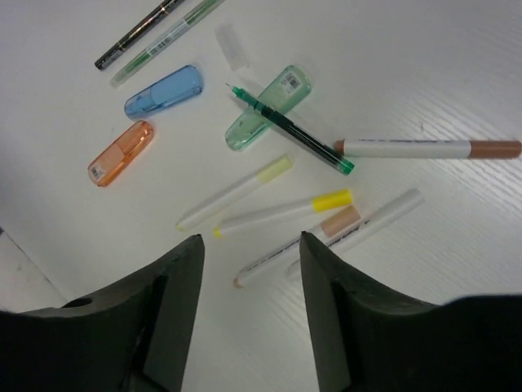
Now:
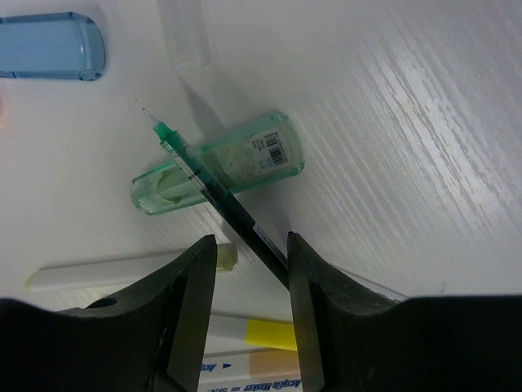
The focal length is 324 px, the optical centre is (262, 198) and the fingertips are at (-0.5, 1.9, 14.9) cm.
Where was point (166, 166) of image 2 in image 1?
[241, 115]
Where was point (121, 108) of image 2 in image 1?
[213, 102]
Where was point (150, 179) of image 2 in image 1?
[235, 126]
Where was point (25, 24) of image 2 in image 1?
[168, 79]
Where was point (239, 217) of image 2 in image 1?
[284, 120]
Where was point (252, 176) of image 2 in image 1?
[285, 99]
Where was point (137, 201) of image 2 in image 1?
[231, 142]
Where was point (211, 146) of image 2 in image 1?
[261, 94]
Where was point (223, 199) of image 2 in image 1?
[272, 113]
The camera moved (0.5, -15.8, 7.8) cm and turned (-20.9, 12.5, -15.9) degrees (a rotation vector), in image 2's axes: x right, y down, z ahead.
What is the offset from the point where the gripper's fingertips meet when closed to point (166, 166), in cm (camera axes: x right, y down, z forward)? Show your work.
Same point in image 1: (241, 115)
Lens distortion: small
Corrected for the turn = (241, 115) rotated by (20.9, -12.5, 15.9) degrees = (205, -50)
Disparity in y = -50 − 166 = -216 px
Pixels from centre = -50 − 198 = -248 px
Depth = (focal length × move down − pixels from centre × move ahead) ÷ disparity = (324 × (-15.8) − (-248) × 7.8) ÷ (-216) = (-5119.2 − (-1934.4)) ÷ (-216) = -3184.8 ÷ (-216) = 14.7 cm
Right of the camera = (x − centre x) × depth ÷ focal length = (166 − 262) × 14.7 ÷ 324 = -4.4 cm
Down from the camera = (y − centre y) × depth ÷ focal length = (166 − 198) × 14.7 ÷ 324 = -1.5 cm
Offset = (right, down, depth) − fingertips = (-4.4, -1.5, 14.7) − (-0.5, 1.9, 14.9) = (-3.9, -3.4, -0.2) cm
Between the fingers? no
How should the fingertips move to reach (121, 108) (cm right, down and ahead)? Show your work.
Same point in image 1: (213, 102)
Lens distortion: small
Corrected for the turn = (213, 102) rotated by (20.9, -12.5, 15.9) degrees = (174, -85)
Disparity in y = -85 − 108 = -193 px
Pixels from centre = -85 − 198 = -283 px
Depth = (focal length × move down − pixels from centre × move ahead) ÷ disparity = (324 × (-15.8) − (-283) × 7.8) ÷ (-193) = (-5119.2 − (-2207.4)) ÷ (-193) = -2911.8 ÷ (-193) = 15.1 cm
Right of the camera = (x − centre x) × depth ÷ focal length = (121 − 262) × 15.1 ÷ 324 = -6.6 cm
Down from the camera = (y − centre y) × depth ÷ focal length = (108 − 198) × 15.1 ÷ 324 = -4.2 cm
Offset = (right, down, depth) − fingertips = (-6.6, -4.2, 15.1) − (-0.5, 1.9, 14.9) = (-6.1, -6.1, 0.2) cm
Between the fingers? no
